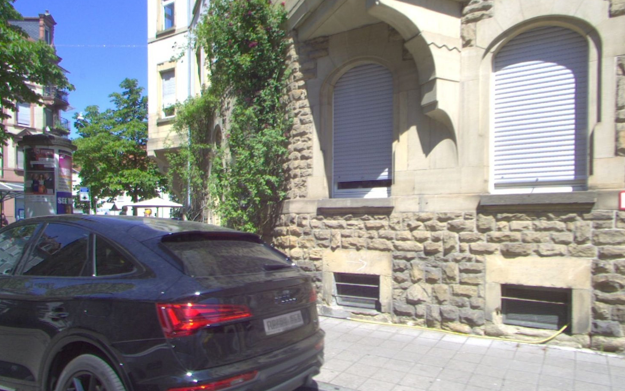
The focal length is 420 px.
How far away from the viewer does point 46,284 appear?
10.0 ft

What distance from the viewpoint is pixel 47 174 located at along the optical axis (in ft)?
46.2

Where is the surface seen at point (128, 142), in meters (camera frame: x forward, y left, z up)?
(24.64, 10.47, 2.85)

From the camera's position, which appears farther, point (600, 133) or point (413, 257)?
point (413, 257)

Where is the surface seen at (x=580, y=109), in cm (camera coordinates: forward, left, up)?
(513, -328, 101)

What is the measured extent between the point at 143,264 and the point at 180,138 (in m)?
16.0

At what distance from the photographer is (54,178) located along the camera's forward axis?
46.5 feet

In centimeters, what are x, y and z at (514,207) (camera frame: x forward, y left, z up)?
(517, -251, -15)

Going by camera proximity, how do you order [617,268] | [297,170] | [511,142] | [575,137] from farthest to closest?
1. [297,170]
2. [511,142]
3. [575,137]
4. [617,268]

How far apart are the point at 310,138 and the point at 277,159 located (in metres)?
0.74

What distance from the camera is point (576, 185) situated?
5.14 meters

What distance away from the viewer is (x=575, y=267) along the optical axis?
15.8 ft

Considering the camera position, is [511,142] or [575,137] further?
[511,142]

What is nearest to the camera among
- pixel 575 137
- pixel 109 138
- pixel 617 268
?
pixel 617 268

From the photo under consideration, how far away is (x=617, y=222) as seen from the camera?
464 cm

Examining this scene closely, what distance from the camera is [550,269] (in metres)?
4.94

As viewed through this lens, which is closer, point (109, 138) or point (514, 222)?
point (514, 222)

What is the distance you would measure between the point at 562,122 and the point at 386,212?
2.47 m

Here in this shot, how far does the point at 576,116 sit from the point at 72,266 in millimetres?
5528

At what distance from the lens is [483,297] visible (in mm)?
5319

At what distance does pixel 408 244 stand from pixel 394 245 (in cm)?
20

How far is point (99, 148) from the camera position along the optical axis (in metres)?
24.5

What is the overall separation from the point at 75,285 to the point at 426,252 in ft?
14.0
